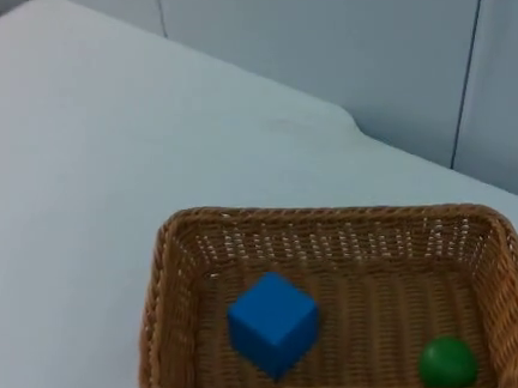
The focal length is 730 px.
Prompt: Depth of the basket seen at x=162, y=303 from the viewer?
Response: roughly 557 millimeters

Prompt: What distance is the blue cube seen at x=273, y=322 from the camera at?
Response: roughly 534 millimeters

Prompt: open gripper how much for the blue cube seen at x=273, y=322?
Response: roughly 72 millimeters

